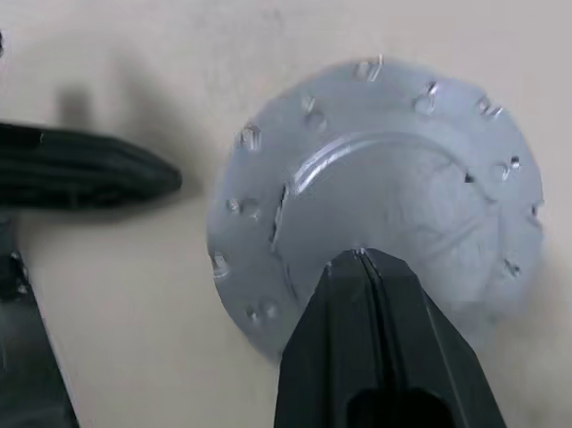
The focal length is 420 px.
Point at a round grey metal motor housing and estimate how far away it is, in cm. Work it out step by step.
Position in the image: (390, 157)
Edges: (208, 216), (541, 192)
Apparent size = √((541 − 208)² + (216 − 192)²) = 334 px
Physical size ≈ 8.7 cm
Depth = focal length × physical size / apparent size = 420 × 8.7 / 334 = 10.9 cm
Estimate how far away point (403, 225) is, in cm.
10.4
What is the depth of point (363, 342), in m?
0.063
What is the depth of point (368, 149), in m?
0.102
